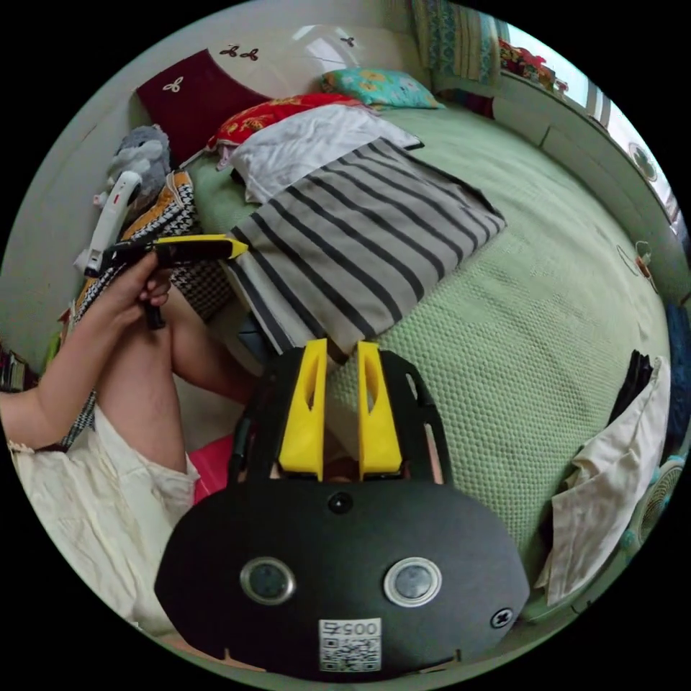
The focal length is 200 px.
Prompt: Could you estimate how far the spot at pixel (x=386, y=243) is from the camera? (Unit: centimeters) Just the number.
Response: 25.4

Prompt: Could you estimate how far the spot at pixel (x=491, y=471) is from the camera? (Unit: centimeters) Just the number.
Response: 17.0

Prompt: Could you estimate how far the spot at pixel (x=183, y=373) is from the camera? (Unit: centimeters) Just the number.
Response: 39.0

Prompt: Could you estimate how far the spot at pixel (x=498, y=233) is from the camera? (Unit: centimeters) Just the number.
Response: 27.0

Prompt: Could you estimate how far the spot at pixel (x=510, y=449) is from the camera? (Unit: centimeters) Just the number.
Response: 17.4

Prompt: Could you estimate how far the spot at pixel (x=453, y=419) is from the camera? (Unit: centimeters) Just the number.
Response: 19.8

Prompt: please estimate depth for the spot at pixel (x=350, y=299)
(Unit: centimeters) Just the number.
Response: 23.2

